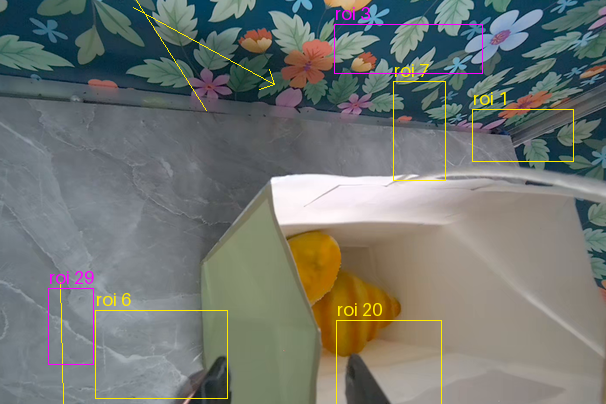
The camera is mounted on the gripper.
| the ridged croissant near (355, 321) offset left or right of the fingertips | right: 6.7 centimetres |
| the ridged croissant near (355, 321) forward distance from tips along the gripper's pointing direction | 14.5 centimetres |
